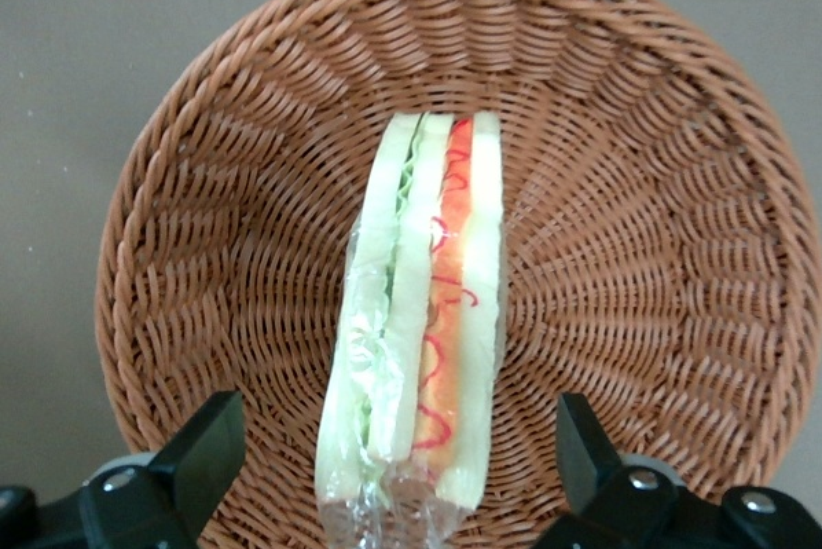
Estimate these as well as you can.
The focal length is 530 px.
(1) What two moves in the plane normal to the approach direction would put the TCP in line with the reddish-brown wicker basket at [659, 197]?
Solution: right: 0.115 metres, up: 0.052 metres
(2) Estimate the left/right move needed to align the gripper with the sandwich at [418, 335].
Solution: right: 0.004 metres
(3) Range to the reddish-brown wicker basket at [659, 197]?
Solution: roughly 0.251 metres
